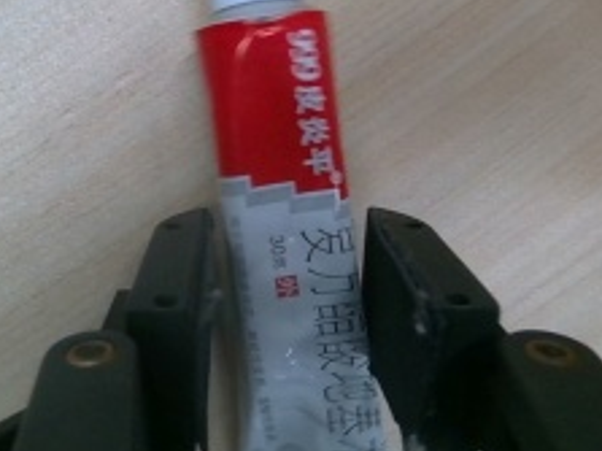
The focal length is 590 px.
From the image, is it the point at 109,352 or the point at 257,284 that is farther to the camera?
the point at 257,284

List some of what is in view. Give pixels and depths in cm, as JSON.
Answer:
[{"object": "tube", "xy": [295, 222], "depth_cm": 9.0}]

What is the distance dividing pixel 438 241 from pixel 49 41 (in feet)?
0.238

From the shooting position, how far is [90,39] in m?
0.099

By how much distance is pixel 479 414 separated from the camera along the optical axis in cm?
7.8

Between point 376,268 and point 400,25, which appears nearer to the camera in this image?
point 376,268

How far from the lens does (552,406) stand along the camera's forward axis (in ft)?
0.210

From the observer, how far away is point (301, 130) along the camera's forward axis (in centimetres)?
8.8

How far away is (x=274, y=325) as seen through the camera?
92mm

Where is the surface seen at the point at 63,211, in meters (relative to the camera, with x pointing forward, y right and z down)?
(0.102, -0.043, -0.002)

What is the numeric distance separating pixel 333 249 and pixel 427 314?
2.1 cm

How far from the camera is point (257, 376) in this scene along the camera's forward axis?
0.093 m

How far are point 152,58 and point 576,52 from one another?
0.085 m

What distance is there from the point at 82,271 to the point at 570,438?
0.264 feet

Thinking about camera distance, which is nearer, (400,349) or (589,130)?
(400,349)

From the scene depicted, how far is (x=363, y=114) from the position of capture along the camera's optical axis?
11.5 cm

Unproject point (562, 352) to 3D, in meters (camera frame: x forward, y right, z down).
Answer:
(0.074, 0.031, 0.015)

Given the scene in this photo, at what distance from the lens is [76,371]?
6.3 cm
